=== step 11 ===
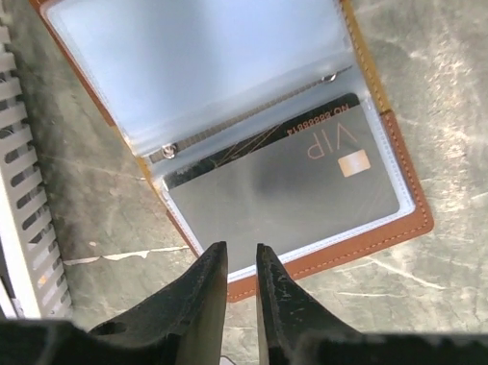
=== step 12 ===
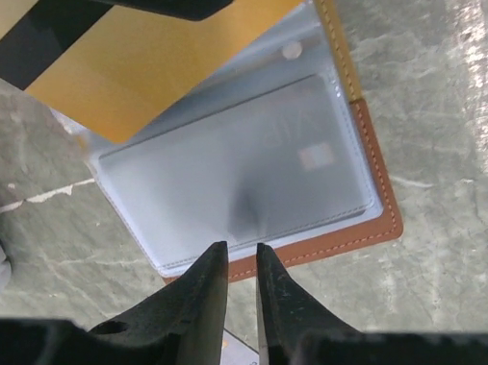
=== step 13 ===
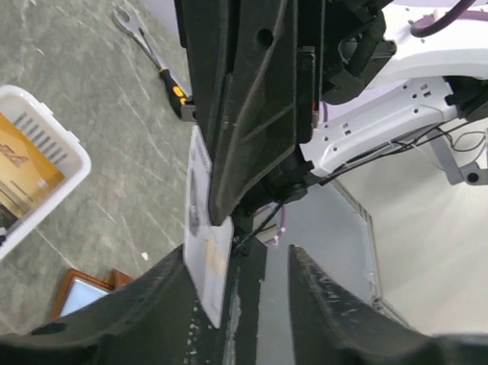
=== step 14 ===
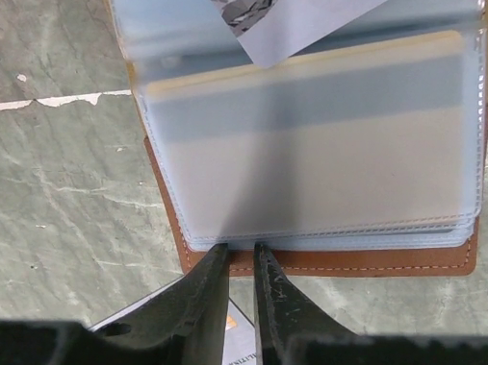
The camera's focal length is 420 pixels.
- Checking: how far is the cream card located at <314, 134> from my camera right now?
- ~118 millimeters
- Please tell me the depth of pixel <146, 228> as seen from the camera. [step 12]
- ~165 millimeters
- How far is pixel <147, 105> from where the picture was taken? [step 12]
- ~134 millimeters
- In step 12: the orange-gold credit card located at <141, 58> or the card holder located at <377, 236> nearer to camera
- the orange-gold credit card
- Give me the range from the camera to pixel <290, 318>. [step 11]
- ~80 millimeters
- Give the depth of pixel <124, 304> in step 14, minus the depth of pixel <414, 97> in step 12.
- 38 millimeters
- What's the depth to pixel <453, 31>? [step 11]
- ~152 millimeters
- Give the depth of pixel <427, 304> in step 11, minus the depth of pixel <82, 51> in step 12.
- 79 millimeters
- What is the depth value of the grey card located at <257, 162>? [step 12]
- ~147 millimeters
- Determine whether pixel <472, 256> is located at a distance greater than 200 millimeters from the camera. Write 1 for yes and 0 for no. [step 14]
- 0
